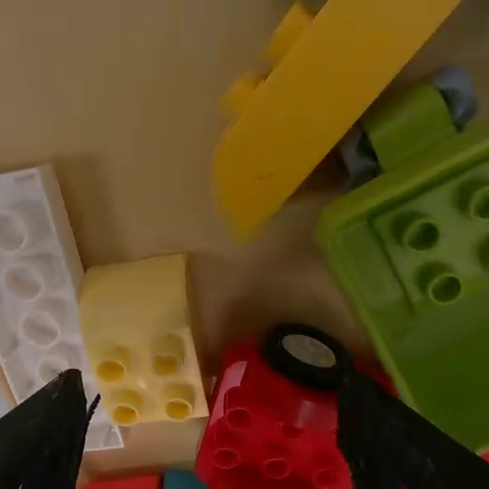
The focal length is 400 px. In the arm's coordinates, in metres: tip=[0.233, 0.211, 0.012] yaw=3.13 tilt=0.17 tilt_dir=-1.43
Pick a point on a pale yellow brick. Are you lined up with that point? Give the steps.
Pale yellow brick: pixel (140, 317)
Where the gripper would land: (212, 314)
Offset right in the image: about -0.021 m
Offset up in the image: about 0.009 m
Image right, in the arm's axes = (cos(yaw), sin(yaw)) = (cos(3.13), sin(3.13)) = (-1.000, 0.012)
Image up, in the arm's axes = (-sin(yaw), cos(yaw)) = (-0.012, -1.000)
Move = offset right * image right + offset up * image up = -0.021 * (-1.000, 0.012) + 0.009 * (-0.012, -1.000) = (0.021, -0.009) m
Goal = tip + move = (0.233, 0.211) + (0.021, -0.009) = (0.254, 0.202) m
Length of the move = sqrt(0.021^2 + (-0.009)^2) = 0.023 m
Lined up (within 0.02 m)? 0.023 >= 0.02, so no
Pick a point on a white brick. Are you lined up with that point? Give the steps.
White brick: pixel (20, 276)
Where the gripper would land: (212, 314)
Offset right in the image: about -0.058 m
Offset up in the image: about 0.017 m
Image right, in the arm's axes = (cos(yaw), sin(yaw)) = (cos(3.13), sin(3.13)) = (-1.000, 0.012)
Image up, in the arm's axes = (-sin(yaw), cos(yaw)) = (-0.012, -1.000)
Move = offset right * image right + offset up * image up = -0.058 * (-1.000, 0.012) + 0.017 * (-0.012, -1.000) = (0.058, -0.018) m
Goal = tip + move = (0.233, 0.211) + (0.058, -0.018) = (0.291, 0.193) m
Length of the move = sqrt(0.058^2 + (-0.018)^2) = 0.061 m
Lined up (within 0.02 m)? 0.061 >= 0.02, so no
